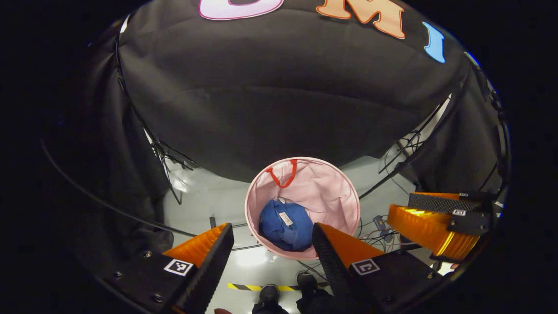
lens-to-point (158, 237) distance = 57.4 centimeters
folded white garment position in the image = not in frame
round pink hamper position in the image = (333, 193)
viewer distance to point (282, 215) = 64.2 centimeters
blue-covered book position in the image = blue-covered book not found
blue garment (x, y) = (285, 225)
